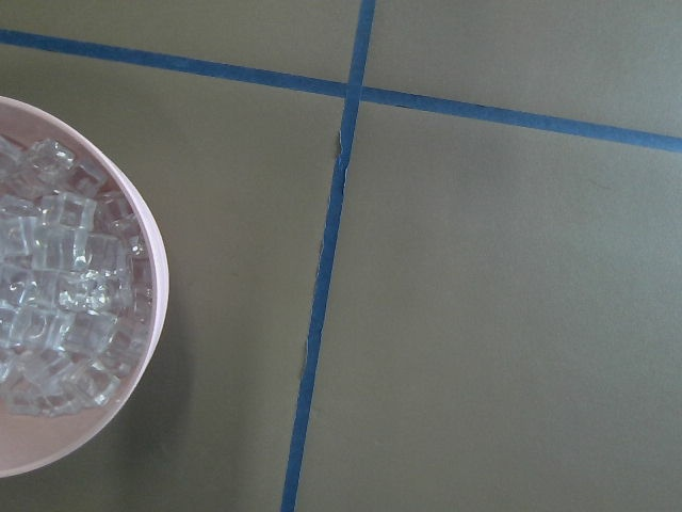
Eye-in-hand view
Compare the depth of the point at x=155, y=333 and the point at x=161, y=424. Which is farther?
1) the point at x=161, y=424
2) the point at x=155, y=333
-> 1)
Length of the straight line joining the point at x=647, y=424 and the point at x=155, y=333?
1) 9.4 centimetres
2) 34.4 centimetres
3) 18.0 centimetres
4) 4.9 centimetres
-> 2)
Determine the distance from the point at x=338, y=372 to the point at x=161, y=424.
1) 13.2 centimetres
2) 8.0 centimetres
-> 1)
what is distance of the point at x=647, y=424 to the camera
1) 74.6 centimetres
2) 35.6 centimetres
3) 17.0 centimetres
-> 2)
Depth-wise, which is further back, the point at x=338, y=372 or the point at x=85, y=193?
1) the point at x=338, y=372
2) the point at x=85, y=193
-> 1)
